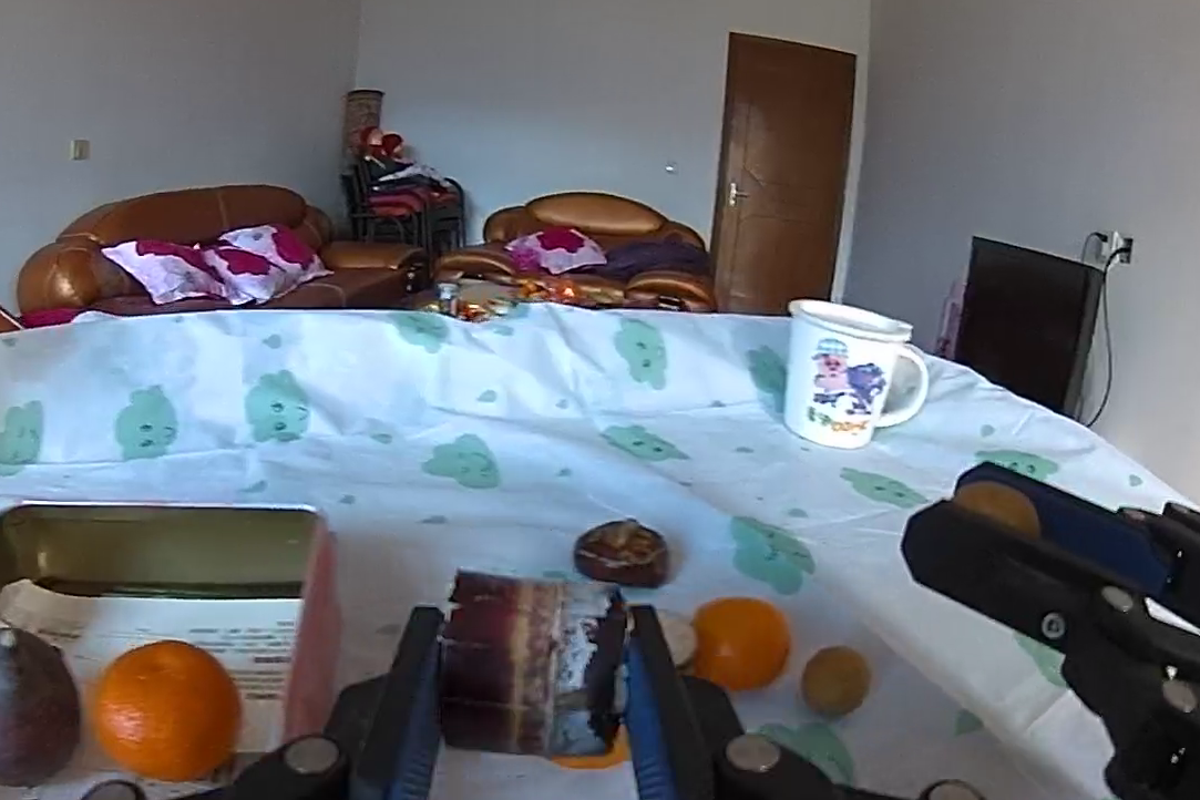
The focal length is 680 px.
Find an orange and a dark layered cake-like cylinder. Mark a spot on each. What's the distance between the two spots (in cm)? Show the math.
Orange: at (166, 710), depth ≈ 15.9 cm
Dark layered cake-like cylinder: at (530, 655), depth ≈ 10.6 cm
Difference in the image plane ≈ 10.8 cm
Depth difference = 15.9 - 10.6 = 5.3 cm
Distance = √(difference in the image plane² + depth difference²) = √(10.8² + 5.3²) = 12.0 cm
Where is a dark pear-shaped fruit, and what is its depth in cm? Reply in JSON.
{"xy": [7, 705], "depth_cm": 13.9}
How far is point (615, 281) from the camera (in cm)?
343.3
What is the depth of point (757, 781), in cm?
7.2
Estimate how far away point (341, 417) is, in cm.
43.8
